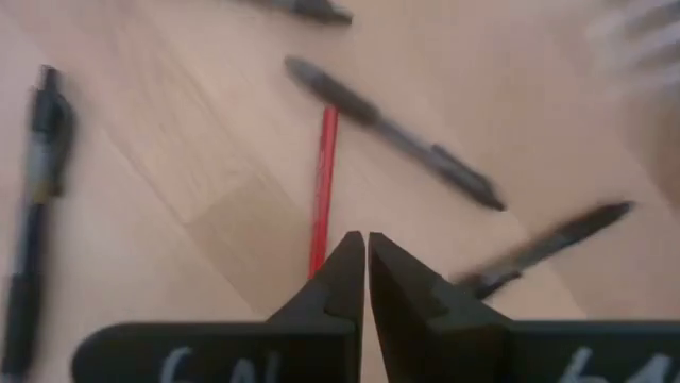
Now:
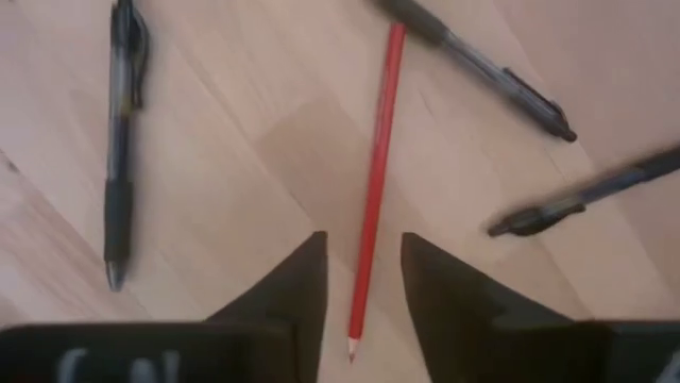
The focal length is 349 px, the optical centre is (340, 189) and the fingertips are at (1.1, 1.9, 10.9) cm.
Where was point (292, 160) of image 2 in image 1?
[227, 240]
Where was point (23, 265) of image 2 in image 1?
out of view
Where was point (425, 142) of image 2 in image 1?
[364, 217]
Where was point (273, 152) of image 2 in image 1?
[206, 232]
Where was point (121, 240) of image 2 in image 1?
[23, 345]
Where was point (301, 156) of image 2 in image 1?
[236, 236]
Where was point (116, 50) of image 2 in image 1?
[35, 135]
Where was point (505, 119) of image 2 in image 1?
[439, 192]
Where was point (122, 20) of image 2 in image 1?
[44, 105]
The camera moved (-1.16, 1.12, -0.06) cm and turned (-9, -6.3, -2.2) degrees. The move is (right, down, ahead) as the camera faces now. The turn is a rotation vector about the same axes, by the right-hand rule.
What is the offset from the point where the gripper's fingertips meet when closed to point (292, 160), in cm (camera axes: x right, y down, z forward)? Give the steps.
In image 1: (227, 240)
Lens distortion: small
Corrected for the turn = (227, 240) rotated by (9, 6.3, 2.2) degrees = (268, 181)
Parallax in x = 268 − 292 = -24 px
Pixels from centre = 268 − 340 = -72 px
Depth = (focal length × move right − pixels from centre × move ahead) / parallax = (349 × (-1.16) − (-72) × (-0.06)) / (-24) = (-404.84 − 4.32) / (-24) = -409.16 / (-24) = 17.0 cm
Right of the camera = (x − centre x) × depth / focal length = (292 − 340) × 17.0 / 349 = -2.3 cm
Down from the camera = (y − centre y) × depth / focal length = (160 − 189) × 17.0 / 349 = -1.4 cm
Offset = (right, down, depth) − fingertips = (-2.3, -1.4, 17.0) − (1.1, 1.9, 10.9) = (-3.4, -3.3, 6.1) cm
Would the fingertips close on that exact spot? no
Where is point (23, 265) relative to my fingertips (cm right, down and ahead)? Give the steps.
In image 1: out of view, so can't triangulate
Depth by eye ≈ 16.9 cm
Right of the camera ≈ -15.5 cm
Down from the camera ≈ 3.7 cm
Offset = (right, down, depth) − fingertips = (-15.5, 3.7, 16.9) − (1.1, 1.9, 10.9) = (-16.6, 1.8, 6.0) cm
Would the fingertips close on that exact spot? no
